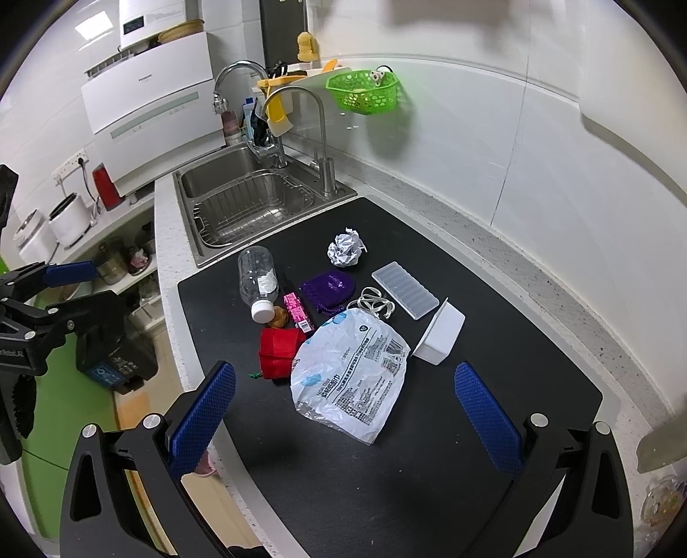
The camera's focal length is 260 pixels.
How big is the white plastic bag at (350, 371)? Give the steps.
Real size ≈ 12.5 cm
Opposite edges: (300, 347), (398, 394)
Apparent size = √((398 - 300)² + (394 - 347)²) = 109 px
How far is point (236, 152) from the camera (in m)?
0.96
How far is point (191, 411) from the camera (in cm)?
7.1
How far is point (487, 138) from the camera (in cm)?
32.3
